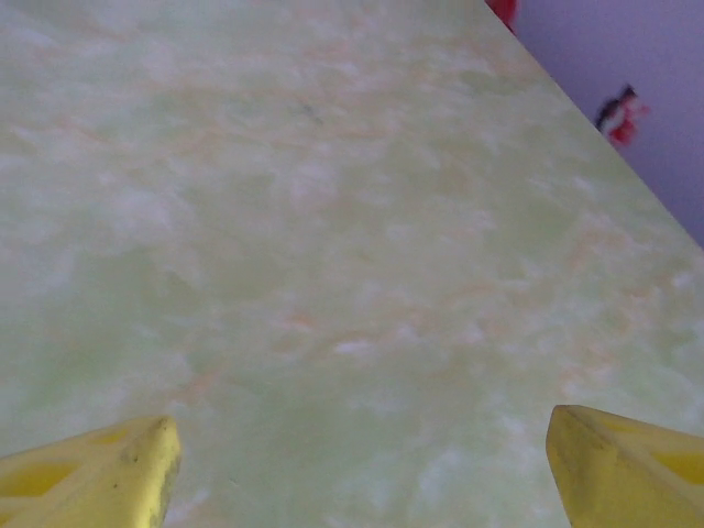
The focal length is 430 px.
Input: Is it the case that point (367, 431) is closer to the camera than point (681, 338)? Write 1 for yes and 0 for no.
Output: 1
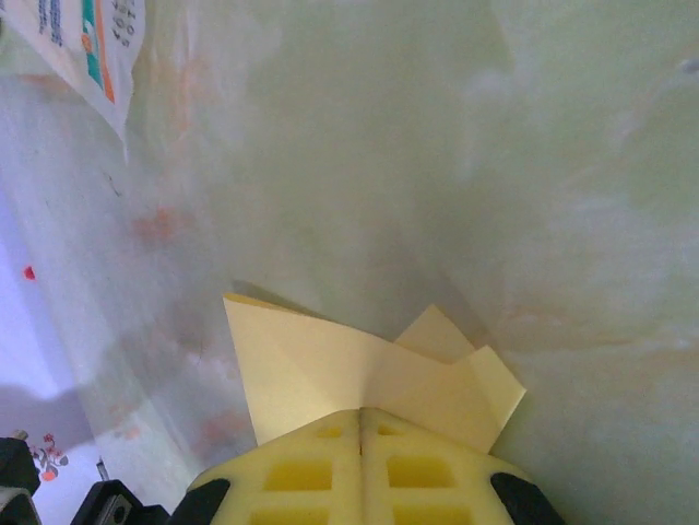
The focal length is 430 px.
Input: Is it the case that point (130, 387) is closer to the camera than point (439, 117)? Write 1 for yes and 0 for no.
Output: 0
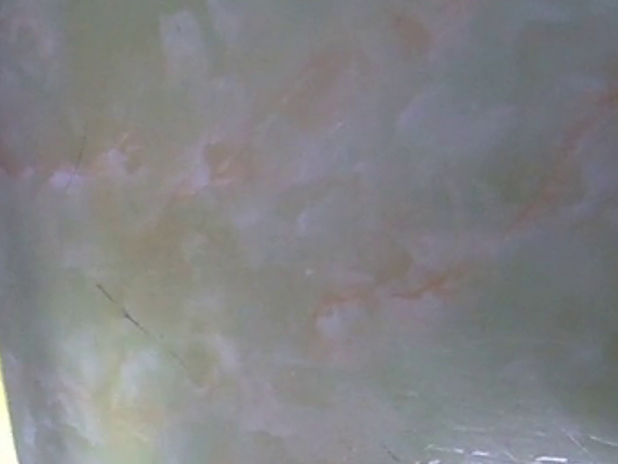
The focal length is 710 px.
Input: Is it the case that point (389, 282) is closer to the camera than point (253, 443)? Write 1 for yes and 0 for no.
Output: 1
